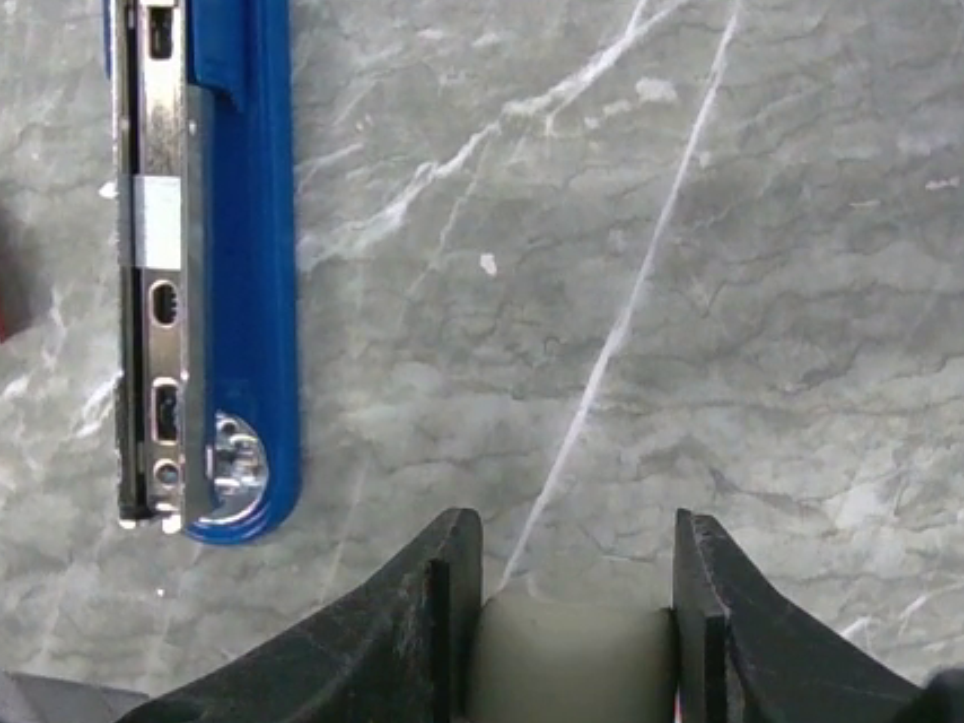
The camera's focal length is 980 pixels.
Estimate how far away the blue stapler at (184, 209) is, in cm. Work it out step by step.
Physical size ≈ 3.7 cm
Edge pixels: (118, 211), (292, 206)
Apparent size = sqrt((292 - 118)^2 + (211 - 206)^2) = 174 px
Distance = focal length * physical size / apparent size = 980 * 3.7 / 174 = 20.8 cm
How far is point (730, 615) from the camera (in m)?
0.10
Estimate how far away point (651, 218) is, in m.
0.22
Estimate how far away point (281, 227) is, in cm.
22.6
